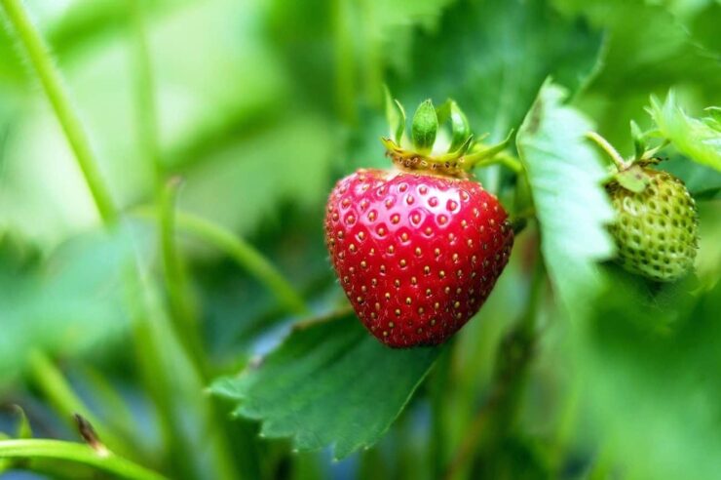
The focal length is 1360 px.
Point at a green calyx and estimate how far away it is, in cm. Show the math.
Pixel: (435, 142)
Edge pixels: (390, 127), (496, 154)
Size in pixels = sqrt((496 - 390)^2 + (154 - 127)^2) = 109 px
Physical size ≈ 1.9 cm
Distance = focal length * physical size / size in pixels = 1360 * 1.9 / 109 = 23.7 cm
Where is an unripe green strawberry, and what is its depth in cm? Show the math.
Pixel: (655, 226)
Edge pixels: (643, 167), (666, 281)
Size in pixels = sqrt((666 - 643)^2 + (281 - 167)^2) = 116 px
Physical size ≈ 1.8 cm
Distance = focal length * physical size / size in pixels = 1360 * 1.8 / 116 = 21.1 cm
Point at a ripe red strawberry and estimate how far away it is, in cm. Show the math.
Pixel: (415, 252)
Edge pixels: (327, 205), (489, 291)
Size in pixels = sqrt((489 - 327)^2 + (291 - 205)^2) = 183 px
Physical size ≈ 3.0 cm
Distance = focal length * physical size / size in pixels = 1360 * 3.0 / 183 = 22.3 cm
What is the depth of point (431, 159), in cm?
23.4
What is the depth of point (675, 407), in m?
0.185
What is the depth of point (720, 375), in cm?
18.9
